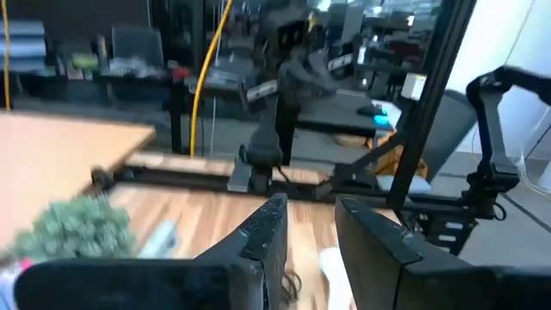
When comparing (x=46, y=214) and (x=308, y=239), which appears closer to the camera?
(x=46, y=214)

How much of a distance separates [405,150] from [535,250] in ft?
7.043

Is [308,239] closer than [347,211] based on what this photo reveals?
No

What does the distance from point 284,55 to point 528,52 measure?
329.8cm

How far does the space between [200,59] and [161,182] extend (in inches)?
21.15

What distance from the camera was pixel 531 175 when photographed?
3.094m

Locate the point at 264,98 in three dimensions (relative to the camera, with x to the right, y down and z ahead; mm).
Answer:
(-18, -79, 372)

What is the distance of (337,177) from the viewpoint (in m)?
0.706

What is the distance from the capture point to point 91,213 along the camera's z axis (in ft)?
1.311

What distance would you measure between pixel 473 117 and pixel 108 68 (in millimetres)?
2147

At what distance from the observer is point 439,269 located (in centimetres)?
5.0

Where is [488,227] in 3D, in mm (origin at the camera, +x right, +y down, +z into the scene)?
(1658, 550, 2173)

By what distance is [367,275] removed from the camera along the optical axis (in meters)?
0.073

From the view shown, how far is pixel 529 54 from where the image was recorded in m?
2.571

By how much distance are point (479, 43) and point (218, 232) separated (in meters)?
3.000

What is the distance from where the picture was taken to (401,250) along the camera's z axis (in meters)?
0.062

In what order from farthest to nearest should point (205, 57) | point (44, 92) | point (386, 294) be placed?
point (44, 92) > point (205, 57) > point (386, 294)

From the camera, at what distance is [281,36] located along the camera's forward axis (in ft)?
1.181

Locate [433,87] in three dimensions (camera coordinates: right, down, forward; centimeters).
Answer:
(34.1, -15.5, 60.8)

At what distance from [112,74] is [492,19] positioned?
10.140 ft

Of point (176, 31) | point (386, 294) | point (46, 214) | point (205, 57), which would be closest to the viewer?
point (386, 294)

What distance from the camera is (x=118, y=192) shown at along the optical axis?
66.5 centimetres
